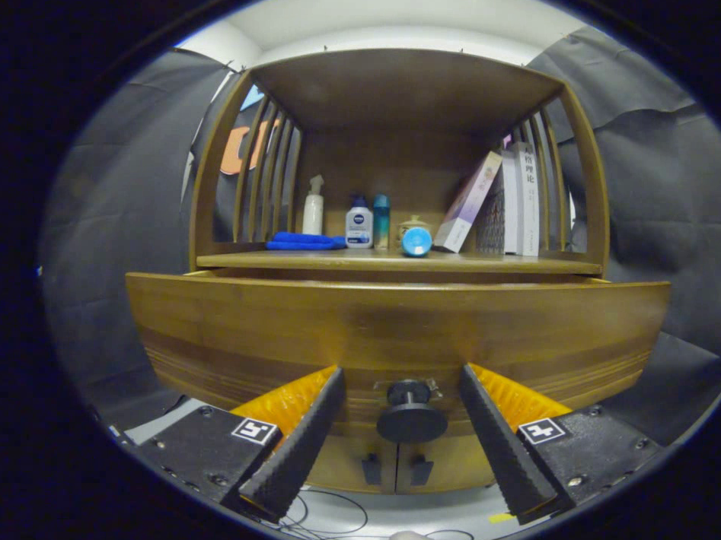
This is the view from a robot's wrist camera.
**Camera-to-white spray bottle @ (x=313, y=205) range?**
About 22.3 inches.

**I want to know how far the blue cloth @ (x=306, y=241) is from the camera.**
About 18.4 inches from the camera.

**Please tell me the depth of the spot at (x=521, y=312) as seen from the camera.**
Somewhere near 5.1 inches.

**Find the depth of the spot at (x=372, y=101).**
16.9 inches, roughly.

